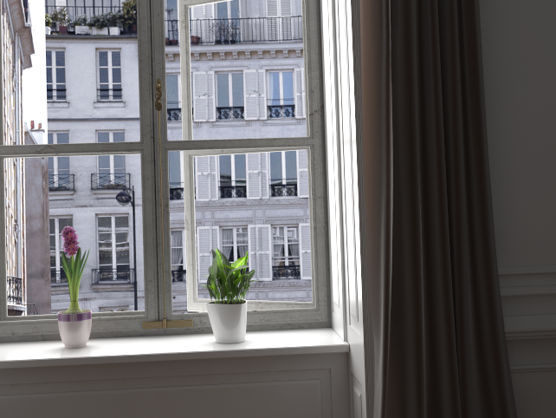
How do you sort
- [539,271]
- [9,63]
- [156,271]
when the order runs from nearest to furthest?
[539,271]
[156,271]
[9,63]

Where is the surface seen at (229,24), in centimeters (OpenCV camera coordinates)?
(-39, -148, 610)

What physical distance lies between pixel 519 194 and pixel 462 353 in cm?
60

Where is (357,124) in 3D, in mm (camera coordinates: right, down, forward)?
(271, -289, 2607)

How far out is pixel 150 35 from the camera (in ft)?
10.5

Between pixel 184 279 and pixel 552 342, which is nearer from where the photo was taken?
pixel 552 342

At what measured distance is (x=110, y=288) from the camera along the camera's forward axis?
19.8 feet

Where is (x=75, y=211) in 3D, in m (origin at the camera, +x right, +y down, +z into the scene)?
(-1.58, 0.01, 5.97)

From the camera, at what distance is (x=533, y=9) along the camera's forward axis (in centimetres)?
265

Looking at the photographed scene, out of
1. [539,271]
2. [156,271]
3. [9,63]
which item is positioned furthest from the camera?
[9,63]

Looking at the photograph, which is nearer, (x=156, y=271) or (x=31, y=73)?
(x=156, y=271)

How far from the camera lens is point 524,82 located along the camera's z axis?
2.65 metres

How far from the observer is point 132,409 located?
9.54 ft

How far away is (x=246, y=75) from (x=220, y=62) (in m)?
0.23

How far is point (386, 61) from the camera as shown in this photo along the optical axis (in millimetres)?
2462

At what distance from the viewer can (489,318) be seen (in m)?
2.50

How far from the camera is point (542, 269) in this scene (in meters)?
2.65

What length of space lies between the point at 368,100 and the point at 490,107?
46cm

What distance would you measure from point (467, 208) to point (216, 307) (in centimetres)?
105

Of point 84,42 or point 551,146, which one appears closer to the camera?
point 551,146

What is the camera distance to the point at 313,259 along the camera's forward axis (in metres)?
3.28

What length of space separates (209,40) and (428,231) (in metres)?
3.99

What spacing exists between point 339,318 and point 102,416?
0.97m
